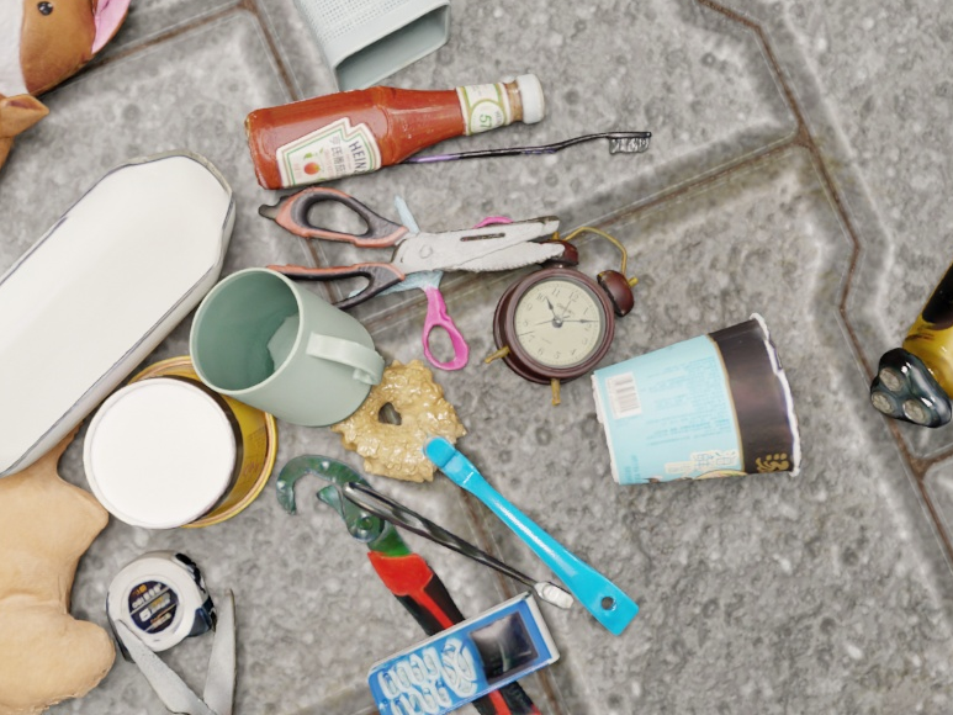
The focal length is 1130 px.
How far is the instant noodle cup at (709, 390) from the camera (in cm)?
76.4
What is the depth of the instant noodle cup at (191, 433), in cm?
74.0
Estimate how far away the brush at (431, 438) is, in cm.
77.3
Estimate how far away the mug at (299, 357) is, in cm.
72.5
